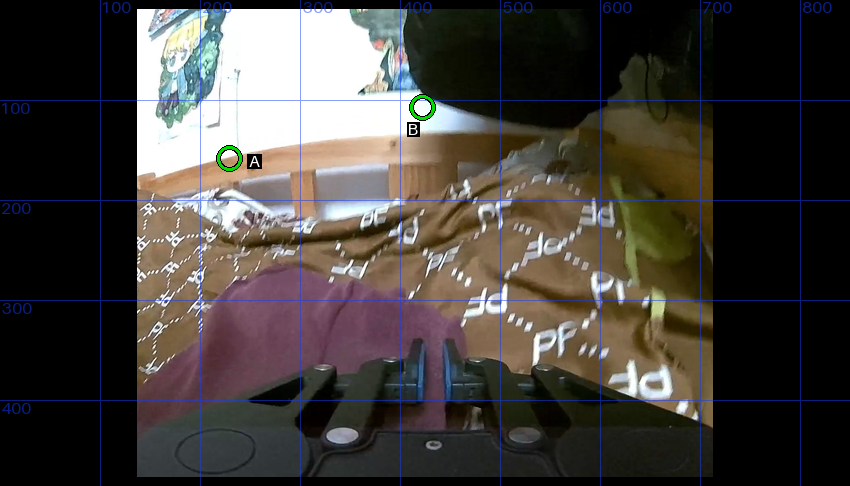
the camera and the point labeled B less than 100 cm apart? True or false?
true

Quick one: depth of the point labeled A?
53.3 cm

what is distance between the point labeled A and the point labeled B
40.2 cm

